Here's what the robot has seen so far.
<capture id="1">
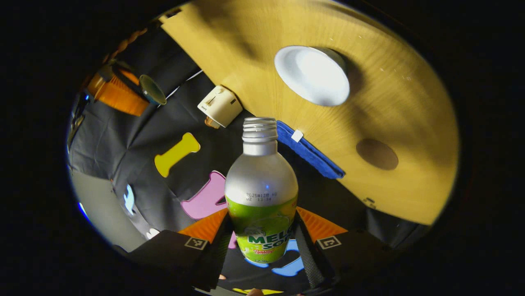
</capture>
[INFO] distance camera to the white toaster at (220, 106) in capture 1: 50.6 cm.
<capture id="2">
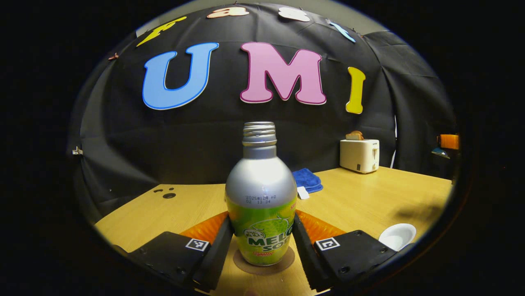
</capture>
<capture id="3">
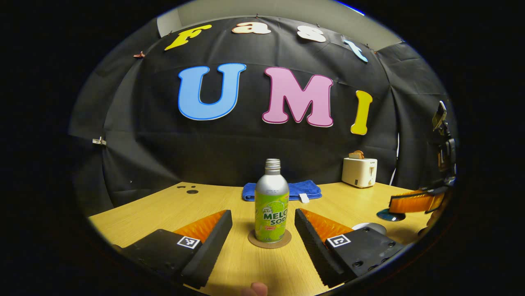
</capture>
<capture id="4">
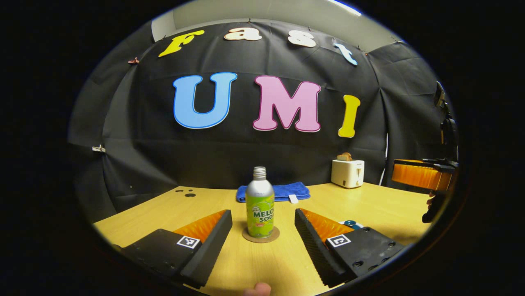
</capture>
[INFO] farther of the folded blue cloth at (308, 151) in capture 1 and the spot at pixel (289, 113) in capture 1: The folded blue cloth at (308, 151) in capture 1.
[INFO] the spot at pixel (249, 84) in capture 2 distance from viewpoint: 40.4 cm.
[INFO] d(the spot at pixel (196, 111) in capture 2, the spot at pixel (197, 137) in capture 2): 10.2 cm.
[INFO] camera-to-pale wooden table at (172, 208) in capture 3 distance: 31.1 cm.
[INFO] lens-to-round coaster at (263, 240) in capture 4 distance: 24.0 cm.
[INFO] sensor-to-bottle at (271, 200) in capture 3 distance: 20.2 cm.
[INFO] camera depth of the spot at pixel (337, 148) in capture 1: 31.6 cm.
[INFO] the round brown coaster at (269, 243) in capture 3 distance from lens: 20.4 cm.
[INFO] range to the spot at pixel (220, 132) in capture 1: 62.6 cm.
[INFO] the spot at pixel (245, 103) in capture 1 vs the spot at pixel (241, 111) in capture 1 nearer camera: The spot at pixel (245, 103) in capture 1.
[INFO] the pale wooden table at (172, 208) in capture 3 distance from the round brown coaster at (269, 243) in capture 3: 32.0 cm.
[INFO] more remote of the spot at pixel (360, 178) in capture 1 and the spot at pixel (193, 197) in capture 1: The spot at pixel (193, 197) in capture 1.
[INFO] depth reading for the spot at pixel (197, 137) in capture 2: 41.2 cm.
